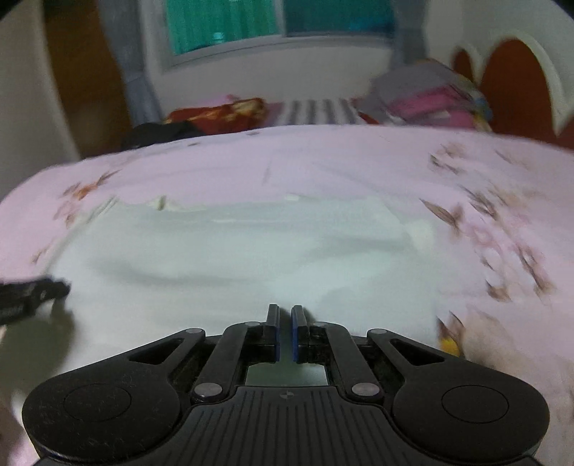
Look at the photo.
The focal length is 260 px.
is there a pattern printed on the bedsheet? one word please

yes

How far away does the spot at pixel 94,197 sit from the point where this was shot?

13.1 in

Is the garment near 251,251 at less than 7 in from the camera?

No

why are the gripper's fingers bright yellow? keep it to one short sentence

they aren't yellow, the gripper's fingers are black.

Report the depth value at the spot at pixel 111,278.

8.1 in

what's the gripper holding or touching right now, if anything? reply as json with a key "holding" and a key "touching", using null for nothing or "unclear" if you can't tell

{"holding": null, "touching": "unclear"}

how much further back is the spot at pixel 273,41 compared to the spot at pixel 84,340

47.3 in

